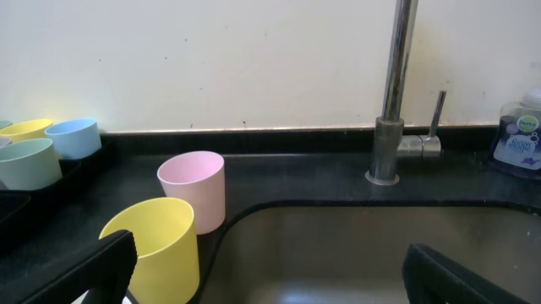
<question>is the gripper right of the pink cup
Return a boolean.</question>
<answer>true</answer>
<question>Is the tap at a distance of less than 20 centimeters from the tips of the gripper fingers? Return a boolean.</question>
<answer>false</answer>
<question>left or right for the black tray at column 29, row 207</question>
<answer>left</answer>
<question>Along the gripper's axis, how far is the pink cup ahead of the jaws, in centimeters?</question>
<answer>22.4 centimeters</answer>
